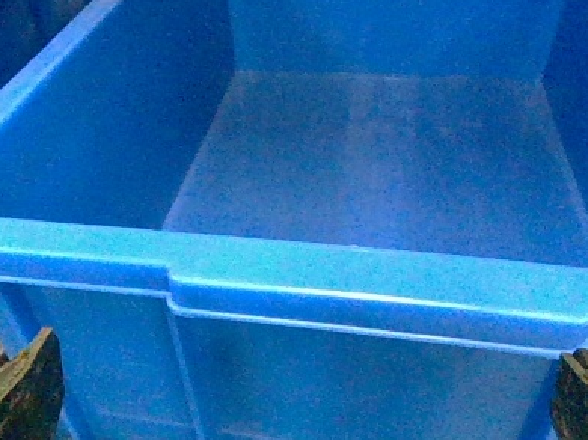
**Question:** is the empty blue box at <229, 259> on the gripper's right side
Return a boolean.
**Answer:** False

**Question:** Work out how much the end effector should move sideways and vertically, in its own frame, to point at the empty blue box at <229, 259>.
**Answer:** Left 16mm and down 24mm

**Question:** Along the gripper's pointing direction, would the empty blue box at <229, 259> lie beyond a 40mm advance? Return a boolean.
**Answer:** True

